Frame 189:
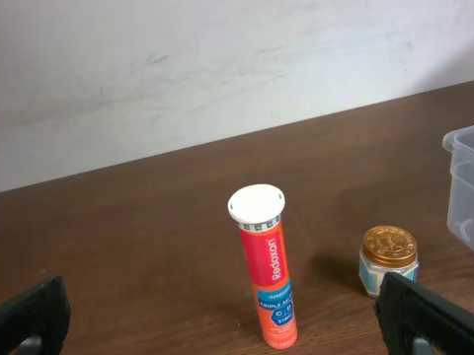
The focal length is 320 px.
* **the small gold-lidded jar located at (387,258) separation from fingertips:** 18.8cm
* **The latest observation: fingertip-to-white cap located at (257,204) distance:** 8.8cm
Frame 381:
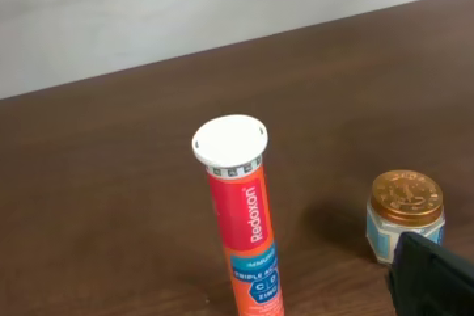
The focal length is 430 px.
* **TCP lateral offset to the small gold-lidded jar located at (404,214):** 12.0cm to the right
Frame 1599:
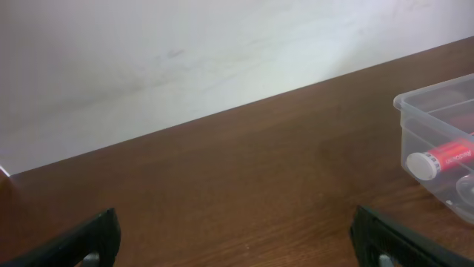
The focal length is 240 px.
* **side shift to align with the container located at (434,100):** 23.4cm to the right
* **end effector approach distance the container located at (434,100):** 20.2cm
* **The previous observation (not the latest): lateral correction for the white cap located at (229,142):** Right
